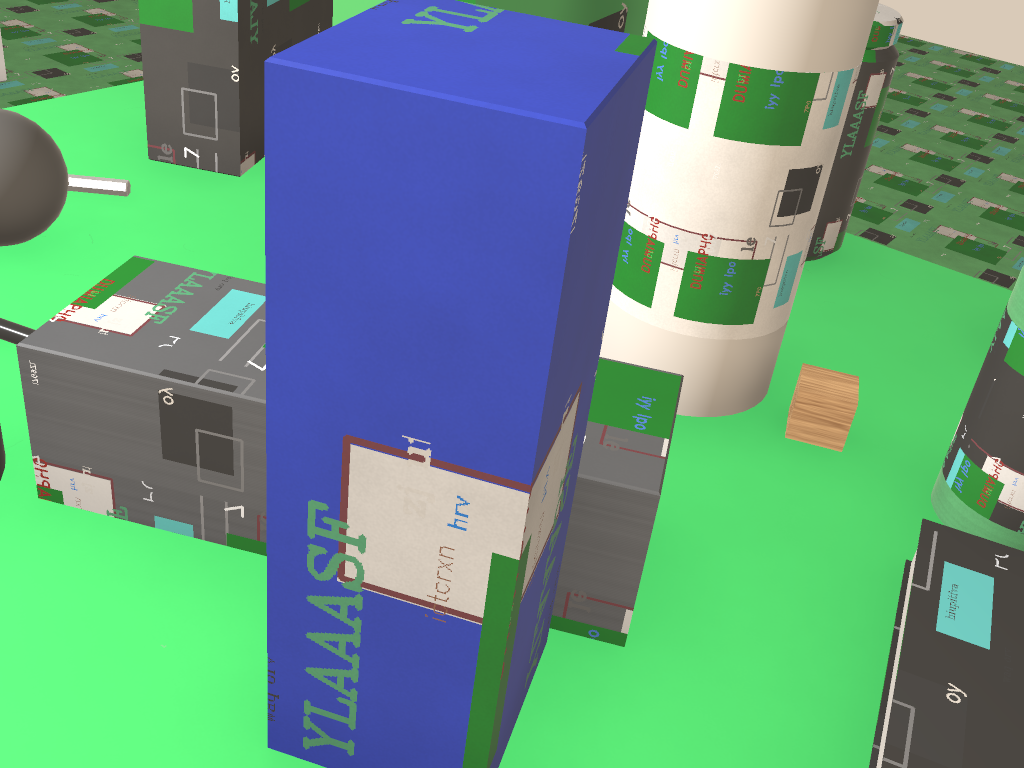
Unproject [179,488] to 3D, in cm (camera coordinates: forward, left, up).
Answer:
(36.8, 11.3, -3.5)

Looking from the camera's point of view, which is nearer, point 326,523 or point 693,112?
point 326,523

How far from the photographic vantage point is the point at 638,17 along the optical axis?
1.645 ft

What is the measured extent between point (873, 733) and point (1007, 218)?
277.3 cm

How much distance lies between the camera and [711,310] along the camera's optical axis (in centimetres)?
45.5

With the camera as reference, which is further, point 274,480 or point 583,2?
point 583,2

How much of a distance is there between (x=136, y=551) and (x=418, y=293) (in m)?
0.200

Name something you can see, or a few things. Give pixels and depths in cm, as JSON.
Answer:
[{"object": "cube", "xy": [822, 407], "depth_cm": 46.5}]

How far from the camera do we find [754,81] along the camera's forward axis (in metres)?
0.405

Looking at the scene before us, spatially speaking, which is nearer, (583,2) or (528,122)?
(528,122)

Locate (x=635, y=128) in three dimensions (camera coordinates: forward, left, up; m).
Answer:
(0.254, -0.029, 0.060)

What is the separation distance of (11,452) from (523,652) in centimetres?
22.4

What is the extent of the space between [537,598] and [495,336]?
0.347 ft

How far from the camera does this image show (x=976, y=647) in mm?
347

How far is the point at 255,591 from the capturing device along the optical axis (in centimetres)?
36.0

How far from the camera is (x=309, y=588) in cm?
27.1

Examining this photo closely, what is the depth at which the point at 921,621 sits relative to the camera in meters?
0.354

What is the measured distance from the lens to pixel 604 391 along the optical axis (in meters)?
0.369
